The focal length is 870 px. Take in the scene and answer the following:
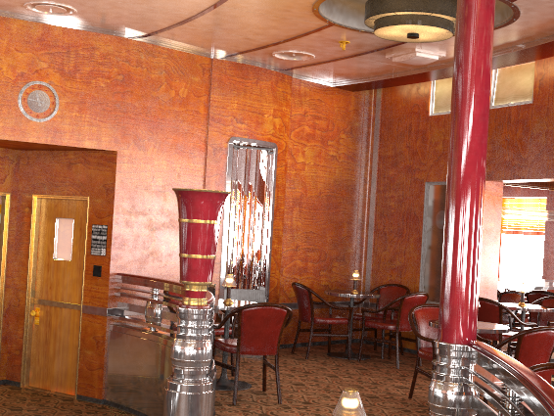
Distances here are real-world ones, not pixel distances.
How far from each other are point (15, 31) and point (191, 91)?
191 centimetres

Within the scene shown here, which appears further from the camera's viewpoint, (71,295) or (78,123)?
(71,295)

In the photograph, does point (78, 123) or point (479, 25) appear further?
point (78, 123)

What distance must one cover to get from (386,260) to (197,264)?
5.51 m

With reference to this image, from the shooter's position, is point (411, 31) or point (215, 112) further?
point (215, 112)

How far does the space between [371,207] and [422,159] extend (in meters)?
1.02

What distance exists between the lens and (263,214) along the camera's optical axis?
982cm

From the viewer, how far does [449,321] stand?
460 centimetres

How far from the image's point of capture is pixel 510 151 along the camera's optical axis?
918 centimetres

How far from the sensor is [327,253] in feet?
34.8

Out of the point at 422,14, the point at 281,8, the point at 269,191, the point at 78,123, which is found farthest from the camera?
the point at 269,191

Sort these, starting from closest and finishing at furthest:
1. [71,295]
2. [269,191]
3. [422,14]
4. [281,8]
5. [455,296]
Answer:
[455,296] < [422,14] < [281,8] < [71,295] < [269,191]

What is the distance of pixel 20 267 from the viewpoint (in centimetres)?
906

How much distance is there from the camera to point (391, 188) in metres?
10.8

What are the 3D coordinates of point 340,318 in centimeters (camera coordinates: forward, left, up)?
(951, -69, -121)

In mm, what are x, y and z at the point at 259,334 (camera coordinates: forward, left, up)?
(6841, 135, -996)

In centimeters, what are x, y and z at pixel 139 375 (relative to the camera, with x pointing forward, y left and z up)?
(799, 127, -154)

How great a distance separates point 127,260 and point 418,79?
3824 millimetres

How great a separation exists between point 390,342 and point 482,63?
16.7ft

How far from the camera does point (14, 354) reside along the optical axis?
29.7 ft

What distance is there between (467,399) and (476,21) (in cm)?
200

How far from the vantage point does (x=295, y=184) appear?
33.4ft

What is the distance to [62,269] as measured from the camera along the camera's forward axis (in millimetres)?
8845
